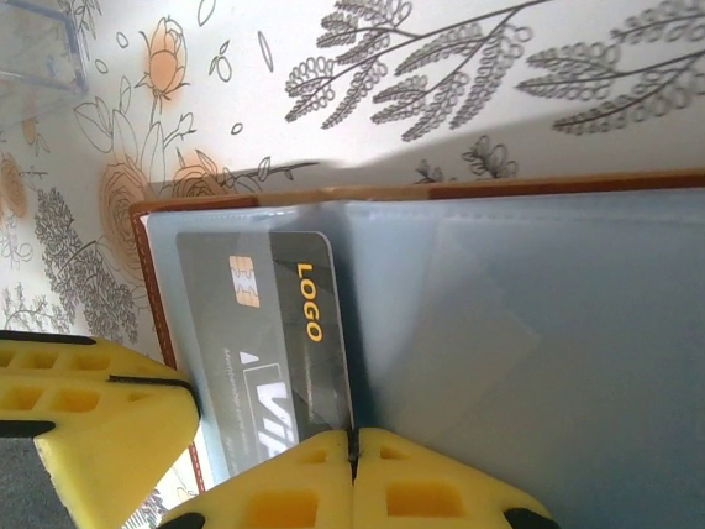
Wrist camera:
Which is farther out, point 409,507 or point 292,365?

point 292,365

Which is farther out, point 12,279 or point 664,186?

point 12,279

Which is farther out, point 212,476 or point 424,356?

point 212,476

